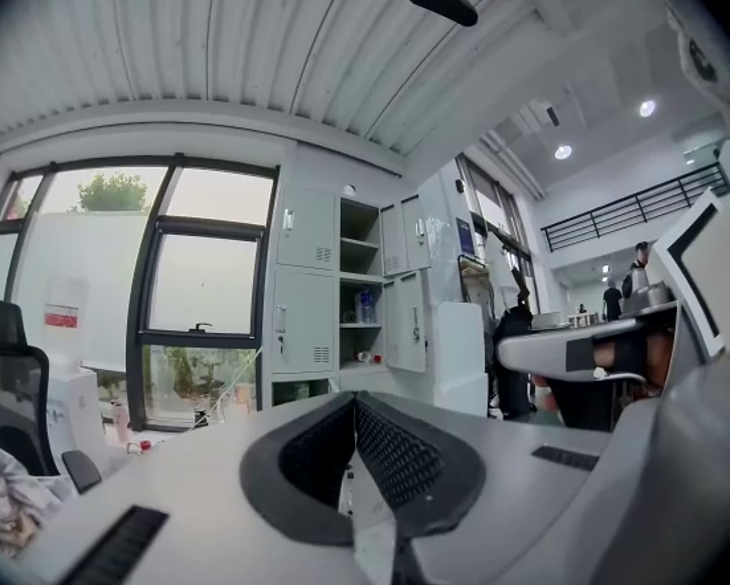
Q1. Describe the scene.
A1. A wide-angle view shows a bright indoor workspace with pale metal lockers against the wall and large dark-framed windows on the left. A grey surface with a black-rimmed opening fills the foreground, and a black office chair stands at the left edge. On the right, the room opens into a taller area with ceiling lights, a black railing and a person in dark clothing in the distance.

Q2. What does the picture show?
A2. It shows a fisheye view of a workspace with grey lockers, large windows, an office chair and a grey device with a black-rimmed opening in front.

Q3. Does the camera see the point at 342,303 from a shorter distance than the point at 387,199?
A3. yes

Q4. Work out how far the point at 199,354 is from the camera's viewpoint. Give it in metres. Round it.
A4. 1.1 metres

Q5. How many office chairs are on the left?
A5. One

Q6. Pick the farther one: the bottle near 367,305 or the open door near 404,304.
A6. the bottle

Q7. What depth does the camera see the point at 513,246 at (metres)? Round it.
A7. 4.0 metres

